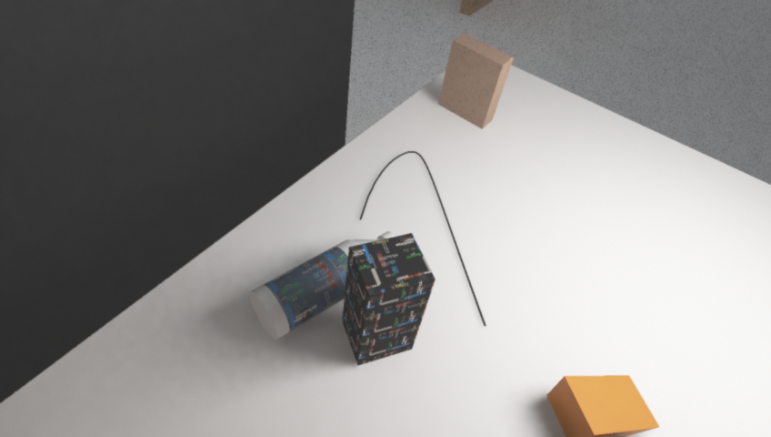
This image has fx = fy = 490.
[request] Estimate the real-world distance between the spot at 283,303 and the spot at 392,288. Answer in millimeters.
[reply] 141 mm
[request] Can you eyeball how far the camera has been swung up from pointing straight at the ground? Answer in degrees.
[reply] 41 deg
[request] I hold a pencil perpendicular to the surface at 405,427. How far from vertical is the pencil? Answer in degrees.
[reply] 0 deg
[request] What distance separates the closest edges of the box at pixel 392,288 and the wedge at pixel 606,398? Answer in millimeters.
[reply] 158 mm
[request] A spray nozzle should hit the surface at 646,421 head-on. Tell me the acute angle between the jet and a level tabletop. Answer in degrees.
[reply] 65 deg
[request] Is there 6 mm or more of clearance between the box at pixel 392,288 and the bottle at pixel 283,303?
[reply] yes
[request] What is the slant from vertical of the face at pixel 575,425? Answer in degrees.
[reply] 0 deg
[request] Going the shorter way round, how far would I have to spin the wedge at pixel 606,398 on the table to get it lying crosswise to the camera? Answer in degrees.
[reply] 15 deg
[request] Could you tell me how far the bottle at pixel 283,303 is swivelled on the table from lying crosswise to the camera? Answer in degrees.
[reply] 39 deg
